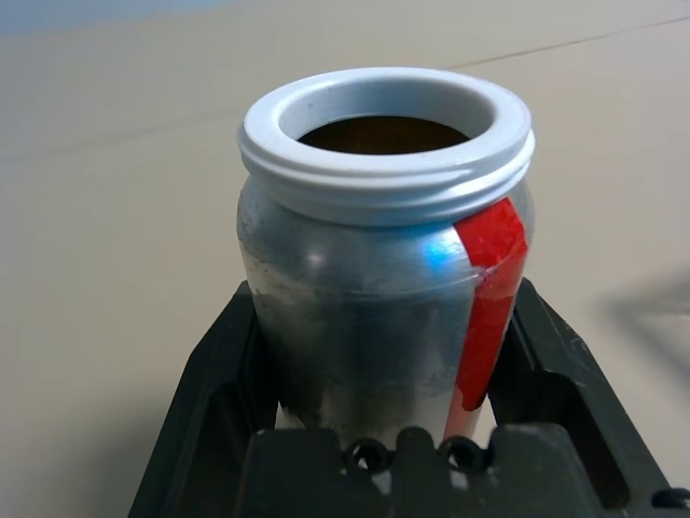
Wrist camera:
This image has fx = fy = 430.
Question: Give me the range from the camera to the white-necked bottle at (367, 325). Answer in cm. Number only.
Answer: 6.8

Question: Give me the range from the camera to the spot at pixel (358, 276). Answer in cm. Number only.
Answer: 6.4

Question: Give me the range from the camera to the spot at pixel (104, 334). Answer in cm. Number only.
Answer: 19.4

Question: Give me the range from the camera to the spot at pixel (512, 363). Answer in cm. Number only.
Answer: 8.7

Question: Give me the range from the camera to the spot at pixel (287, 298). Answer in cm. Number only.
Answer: 7.2

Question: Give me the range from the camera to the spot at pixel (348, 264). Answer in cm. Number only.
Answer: 6.4

